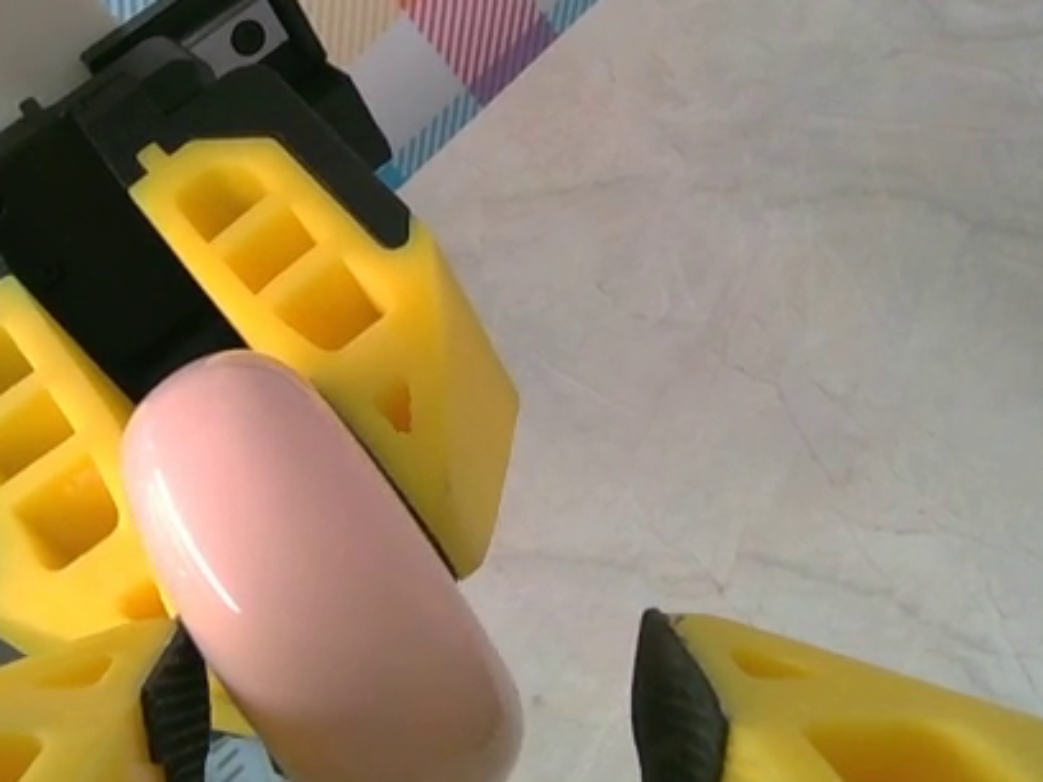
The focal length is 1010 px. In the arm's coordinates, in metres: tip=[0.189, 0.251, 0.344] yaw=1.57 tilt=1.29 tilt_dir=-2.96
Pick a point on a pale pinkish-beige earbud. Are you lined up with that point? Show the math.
Pale pinkish-beige earbud: at (305, 581)
Where the gripper would land if it went straight down: (420, 668)
Gap right in the image ~ 0.000 m
Gap up in the image ~ 0.001 m
Image right, in the arm's axes = (cos(yaw), sin(yaw)) = (cos(1.57), sin(1.57)) = (0.001, 1.000)
Image up, in the arm's axes = (-sin(yaw), cos(yaw)) = (-1.000, 0.001)
Move = gap right * image right + gap up * image up = 0.000 * (0.001, 1.000) + 0.001 * (-1.000, 0.001) = (-0.001, 0.000) m
Goal = tip + move = (0.189, 0.251) + (-0.001, 0.000) = (0.188, 0.251) m
Length of the move = sqrt((-0.001)**2 + 0.000**2) = 0.001 m
Lined up (within 0.02 m)? 0.001 < 0.02, so yes
